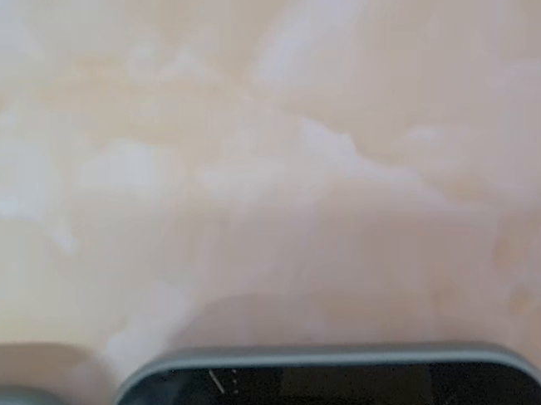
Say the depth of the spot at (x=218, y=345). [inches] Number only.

3.9

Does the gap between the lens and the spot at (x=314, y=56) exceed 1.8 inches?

yes

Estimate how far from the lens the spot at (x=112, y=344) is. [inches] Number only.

4.0

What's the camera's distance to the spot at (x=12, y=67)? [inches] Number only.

4.2

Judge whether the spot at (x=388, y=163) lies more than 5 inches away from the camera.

no

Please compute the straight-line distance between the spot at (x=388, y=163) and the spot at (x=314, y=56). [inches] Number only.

0.8

